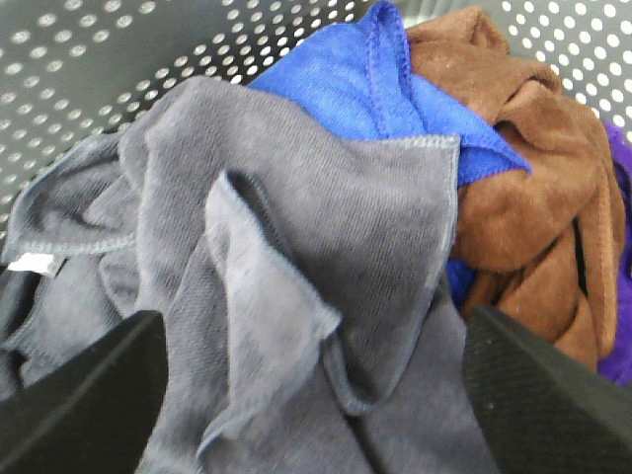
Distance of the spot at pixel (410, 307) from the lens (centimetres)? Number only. 19.7
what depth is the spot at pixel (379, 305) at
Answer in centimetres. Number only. 19.8
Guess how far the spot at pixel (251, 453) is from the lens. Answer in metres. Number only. 0.179
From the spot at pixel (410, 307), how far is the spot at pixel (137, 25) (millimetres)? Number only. 154
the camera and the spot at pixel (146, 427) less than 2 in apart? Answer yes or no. No
